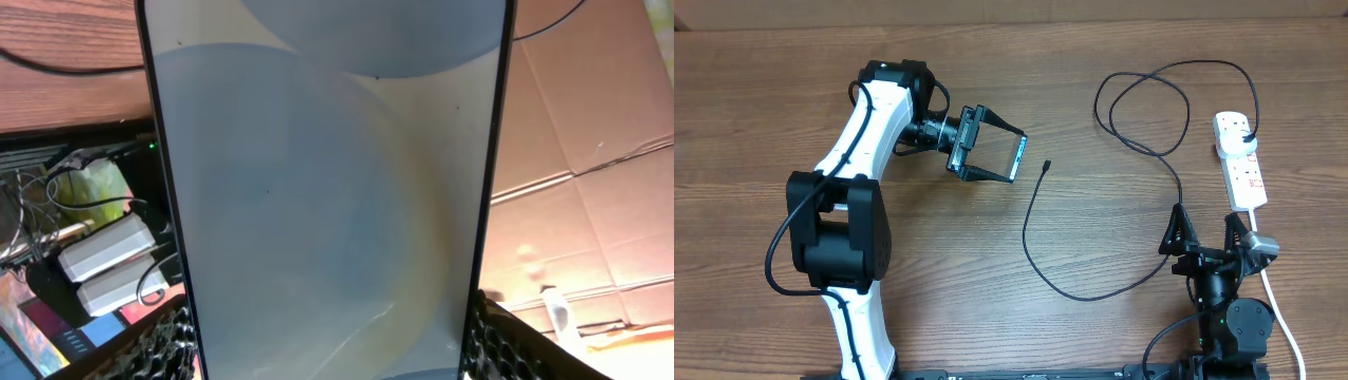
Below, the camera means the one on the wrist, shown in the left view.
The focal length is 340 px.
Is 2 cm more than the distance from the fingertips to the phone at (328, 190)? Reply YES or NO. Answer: NO
